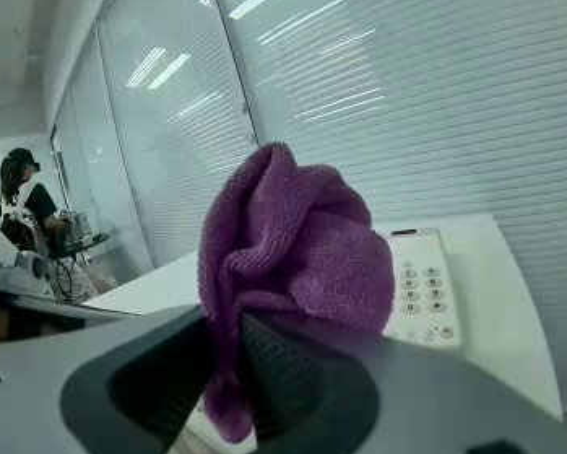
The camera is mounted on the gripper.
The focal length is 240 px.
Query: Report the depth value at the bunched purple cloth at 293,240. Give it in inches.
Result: About 3.8 inches.
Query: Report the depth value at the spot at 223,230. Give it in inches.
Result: About 3.8 inches.
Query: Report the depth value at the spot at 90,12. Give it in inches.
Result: About 39.3 inches.
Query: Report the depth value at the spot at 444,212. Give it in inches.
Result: About 23.6 inches.
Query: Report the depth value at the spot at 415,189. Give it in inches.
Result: About 24.3 inches.
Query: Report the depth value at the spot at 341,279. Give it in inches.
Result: About 3.9 inches.
